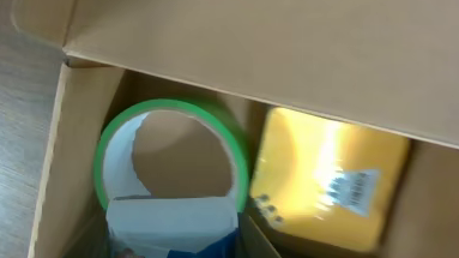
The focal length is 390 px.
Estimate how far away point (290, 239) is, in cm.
24.9
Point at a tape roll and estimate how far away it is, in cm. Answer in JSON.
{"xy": [118, 183], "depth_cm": 24.5}
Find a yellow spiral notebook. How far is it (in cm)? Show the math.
Location: (330, 161)
Endpoints: (257, 164), (392, 196)
Span in the image = sqrt((392 - 257)**2 + (196 - 164)**2) = 139 px
Real span ~ 8.0 cm
Distance = focal length * real span / span in the image = 390 * 8.0 / 139 = 22.4 cm
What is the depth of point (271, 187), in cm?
23.9
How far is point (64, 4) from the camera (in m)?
0.171
